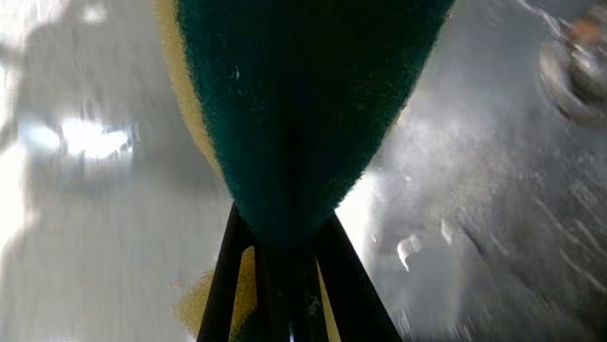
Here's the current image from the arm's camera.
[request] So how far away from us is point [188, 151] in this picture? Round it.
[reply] Estimated at 20 centimetres.
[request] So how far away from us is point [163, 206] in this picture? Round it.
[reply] Estimated at 20 centimetres.
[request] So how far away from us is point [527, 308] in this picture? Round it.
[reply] Estimated at 51 centimetres.
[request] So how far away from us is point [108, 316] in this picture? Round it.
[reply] Estimated at 21 centimetres.
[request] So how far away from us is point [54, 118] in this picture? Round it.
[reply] Estimated at 18 centimetres.
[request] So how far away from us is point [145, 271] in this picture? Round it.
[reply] Estimated at 20 centimetres.
